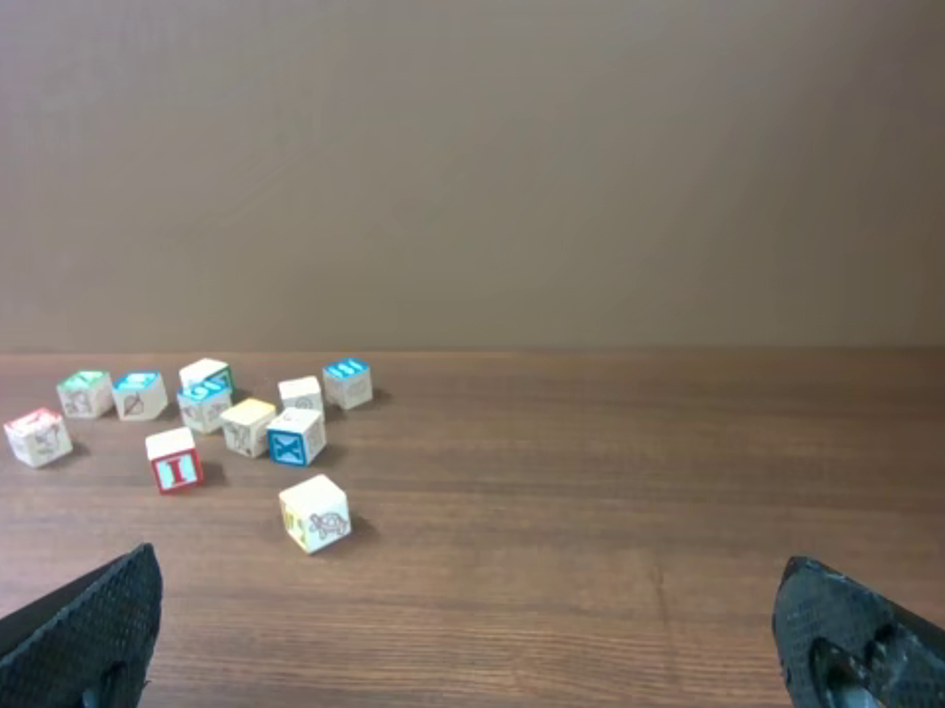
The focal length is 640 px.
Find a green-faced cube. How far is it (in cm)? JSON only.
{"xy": [87, 400], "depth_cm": 53.3}
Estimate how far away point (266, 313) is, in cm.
64.6
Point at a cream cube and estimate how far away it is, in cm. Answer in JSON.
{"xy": [38, 439], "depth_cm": 46.9}
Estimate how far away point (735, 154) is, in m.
0.558
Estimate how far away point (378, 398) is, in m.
0.551
